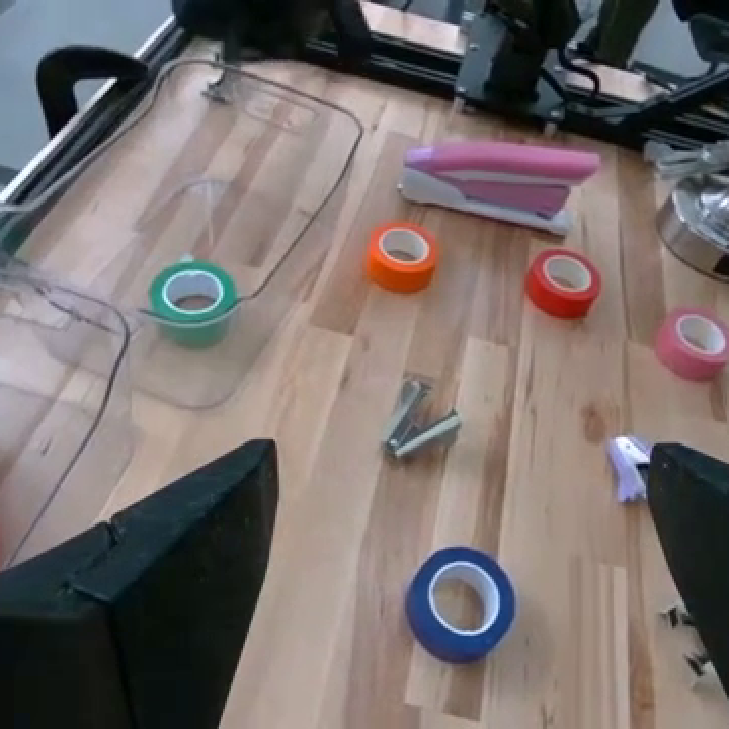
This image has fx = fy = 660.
Query: Would the green tape roll sit on the left once the photo is rotated through 180 degrees?
Result: no
Query: Does a rightward nudge carry the green tape roll away from the centre or toward the centre of the image?
Result: toward the centre
